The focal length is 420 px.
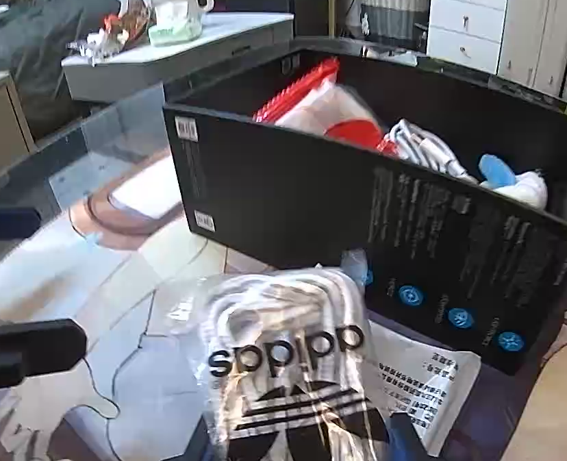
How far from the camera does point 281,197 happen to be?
0.553ft

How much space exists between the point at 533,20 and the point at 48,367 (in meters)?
1.922

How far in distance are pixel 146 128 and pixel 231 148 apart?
0.759 ft

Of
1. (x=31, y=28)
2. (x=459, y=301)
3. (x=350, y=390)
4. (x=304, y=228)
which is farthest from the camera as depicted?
(x=31, y=28)

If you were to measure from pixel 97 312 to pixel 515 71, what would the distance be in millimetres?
1915

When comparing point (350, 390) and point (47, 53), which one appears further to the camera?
point (47, 53)

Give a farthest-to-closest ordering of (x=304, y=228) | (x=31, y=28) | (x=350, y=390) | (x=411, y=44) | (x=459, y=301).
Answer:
1. (x=411, y=44)
2. (x=31, y=28)
3. (x=304, y=228)
4. (x=459, y=301)
5. (x=350, y=390)

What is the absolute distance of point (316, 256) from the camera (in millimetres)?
177

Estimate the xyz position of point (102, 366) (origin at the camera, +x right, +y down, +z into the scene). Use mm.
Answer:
(-78, 54, 160)

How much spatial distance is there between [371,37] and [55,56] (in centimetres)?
152.3

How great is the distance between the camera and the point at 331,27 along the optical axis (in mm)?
2265

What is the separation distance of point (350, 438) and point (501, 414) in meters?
0.076

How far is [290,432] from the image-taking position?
98mm

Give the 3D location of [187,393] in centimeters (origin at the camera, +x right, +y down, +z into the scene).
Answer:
(-3.7, 6.1, 14.9)

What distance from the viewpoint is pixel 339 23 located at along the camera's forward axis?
226.6 centimetres

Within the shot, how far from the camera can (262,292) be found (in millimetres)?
125

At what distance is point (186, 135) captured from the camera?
0.594 ft

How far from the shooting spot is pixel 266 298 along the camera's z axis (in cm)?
12.3

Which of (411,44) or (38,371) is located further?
(411,44)

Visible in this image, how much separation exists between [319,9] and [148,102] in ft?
6.912

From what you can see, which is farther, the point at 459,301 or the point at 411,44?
the point at 411,44

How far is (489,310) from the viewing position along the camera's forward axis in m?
0.136

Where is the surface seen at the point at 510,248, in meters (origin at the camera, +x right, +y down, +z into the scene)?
(0.071, 0.003, 0.119)
